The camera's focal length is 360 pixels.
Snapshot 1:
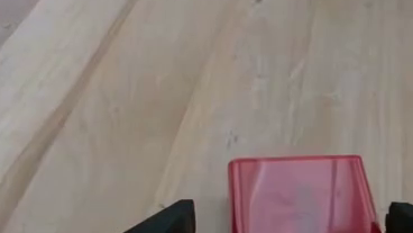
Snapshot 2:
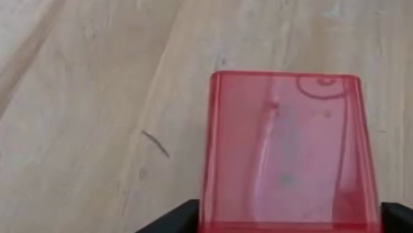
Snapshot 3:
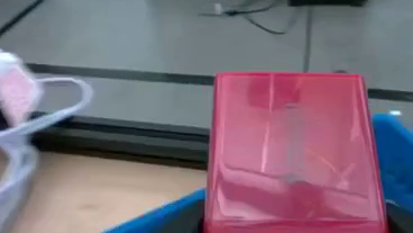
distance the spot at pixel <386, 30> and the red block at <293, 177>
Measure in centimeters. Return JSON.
{"answer_cm": 199}

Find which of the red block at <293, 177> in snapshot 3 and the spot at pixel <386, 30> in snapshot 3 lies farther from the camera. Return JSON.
{"answer": "spot at pixel <386, 30> in snapshot 3"}

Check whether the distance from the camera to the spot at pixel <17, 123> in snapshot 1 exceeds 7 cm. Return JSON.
{"answer": true}

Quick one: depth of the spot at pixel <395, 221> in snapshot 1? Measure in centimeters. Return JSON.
{"answer_cm": 9}

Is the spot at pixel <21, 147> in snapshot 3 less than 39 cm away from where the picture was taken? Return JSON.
{"answer": true}

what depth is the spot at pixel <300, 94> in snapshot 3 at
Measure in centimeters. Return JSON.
{"answer_cm": 10}

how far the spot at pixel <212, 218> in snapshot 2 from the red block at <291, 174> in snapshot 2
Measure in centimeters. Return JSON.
{"answer_cm": 2}

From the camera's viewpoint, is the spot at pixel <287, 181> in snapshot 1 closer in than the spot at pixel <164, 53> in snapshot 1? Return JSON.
{"answer": true}

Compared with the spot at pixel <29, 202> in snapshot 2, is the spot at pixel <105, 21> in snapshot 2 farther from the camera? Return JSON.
{"answer": true}

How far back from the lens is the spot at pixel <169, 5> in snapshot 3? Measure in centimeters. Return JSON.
{"answer_cm": 229}

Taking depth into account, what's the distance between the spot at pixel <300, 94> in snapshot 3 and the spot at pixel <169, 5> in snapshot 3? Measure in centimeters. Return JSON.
{"answer_cm": 230}

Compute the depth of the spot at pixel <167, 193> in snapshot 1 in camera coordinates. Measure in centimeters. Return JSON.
{"answer_cm": 14}

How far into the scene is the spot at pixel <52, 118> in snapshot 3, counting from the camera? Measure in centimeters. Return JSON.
{"answer_cm": 25}

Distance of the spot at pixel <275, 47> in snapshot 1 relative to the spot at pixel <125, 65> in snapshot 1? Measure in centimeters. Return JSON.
{"answer_cm": 7}

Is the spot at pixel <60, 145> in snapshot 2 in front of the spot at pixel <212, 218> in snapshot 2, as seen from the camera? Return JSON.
{"answer": false}

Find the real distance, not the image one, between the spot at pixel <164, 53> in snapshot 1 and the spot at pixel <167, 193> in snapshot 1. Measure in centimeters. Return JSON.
{"answer_cm": 7}

